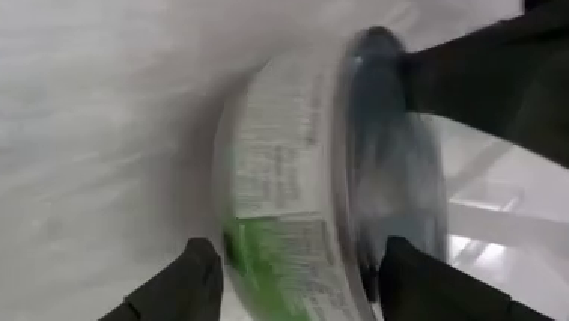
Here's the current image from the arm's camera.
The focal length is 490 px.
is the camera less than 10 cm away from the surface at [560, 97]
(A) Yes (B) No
B

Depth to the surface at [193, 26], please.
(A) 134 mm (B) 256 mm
A

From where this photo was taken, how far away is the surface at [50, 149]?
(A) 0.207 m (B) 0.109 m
B

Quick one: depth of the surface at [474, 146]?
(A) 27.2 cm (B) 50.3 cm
A

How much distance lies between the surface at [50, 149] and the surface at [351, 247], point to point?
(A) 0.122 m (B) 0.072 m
B

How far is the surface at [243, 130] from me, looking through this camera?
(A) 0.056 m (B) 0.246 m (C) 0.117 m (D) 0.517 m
C

